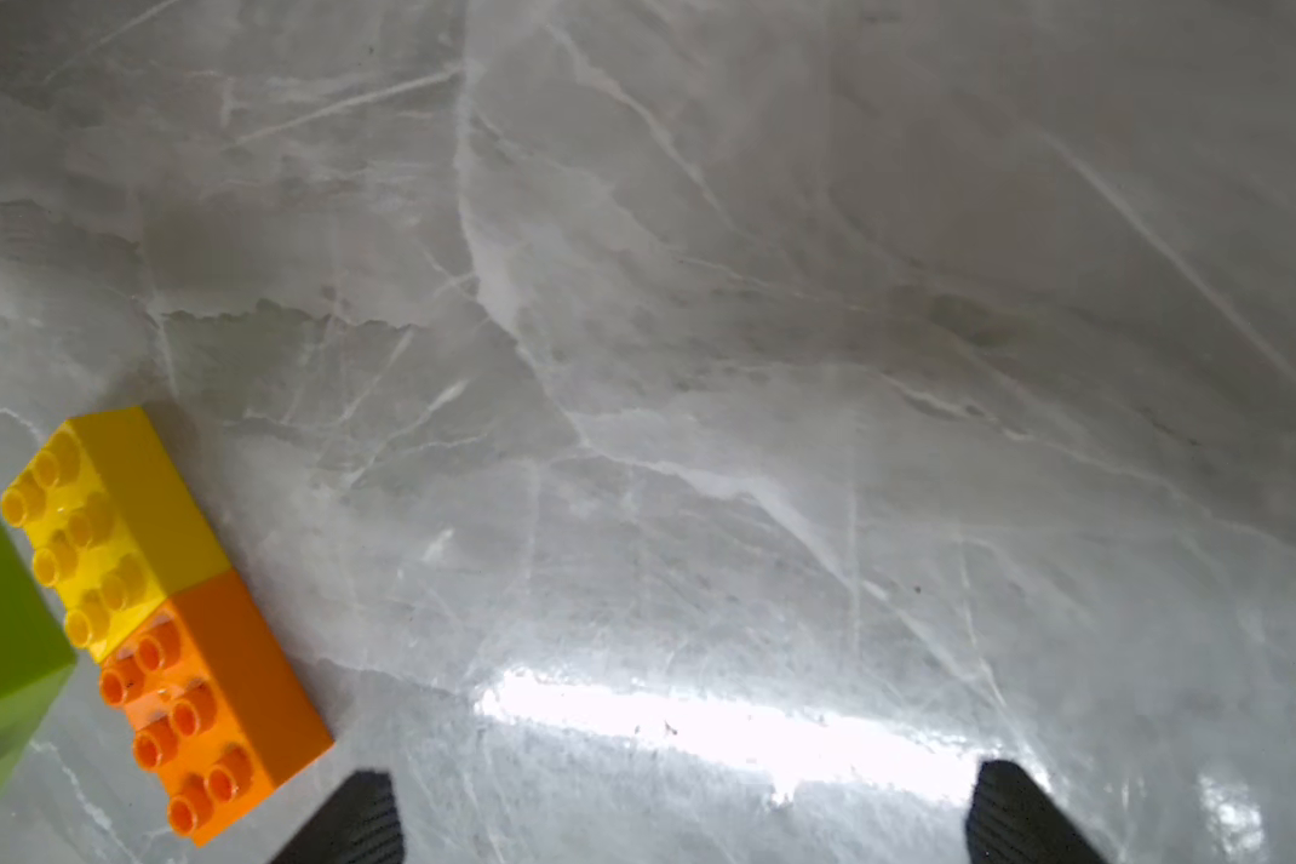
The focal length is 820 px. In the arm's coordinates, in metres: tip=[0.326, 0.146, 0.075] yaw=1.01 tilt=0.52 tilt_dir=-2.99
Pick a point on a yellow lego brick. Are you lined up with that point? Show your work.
Yellow lego brick: pixel (98, 504)
Going straight down, the gripper lands at: (789, 609)
Offset right in the picture ~ -0.161 m
Offset up in the picture ~ 0.009 m
Picture right, in the arm's axes = (cos(yaw), sin(yaw)) = (cos(1.01), sin(1.01)) = (0.532, 0.847)
Picture up, in the arm's axes = (-sin(yaw), cos(yaw)) = (-0.847, 0.532)
Move = offset right * picture right + offset up * picture up = -0.161 * (0.532, 0.847) + 0.009 * (-0.847, 0.532) = (-0.093, -0.132) m
Target = tip + move = (0.326, 0.146) + (-0.093, -0.132) = (0.233, 0.014) m
Distance to move = sqrt((-0.093)**2 + (-0.132)**2) = 0.161 m
Lined up (within 0.02 m)? 0.161 >= 0.02, so no
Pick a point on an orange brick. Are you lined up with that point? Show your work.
Orange brick: pixel (204, 686)
Going straight down, the gripper lands at: (789, 609)
Offset right in the picture ~ -0.131 m
Offset up in the picture ~ -0.029 m
Picture right, in the arm's axes = (cos(yaw), sin(yaw)) = (cos(1.01), sin(1.01)) = (0.532, 0.847)
Picture up, in the arm's axes = (-sin(yaw), cos(yaw)) = (-0.847, 0.532)
Move = offset right * picture right + offset up * picture up = -0.131 * (0.532, 0.847) + (-0.029) * (-0.847, 0.532) = (-0.045, -0.126) m
Target = tip + move = (0.326, 0.146) + (-0.045, -0.126) = (0.281, 0.020) m
Distance to move = sqrt((-0.045)**2 + (-0.126)**2) = 0.134 m
Lined up (within 0.02 m)? 0.134 >= 0.02, so no
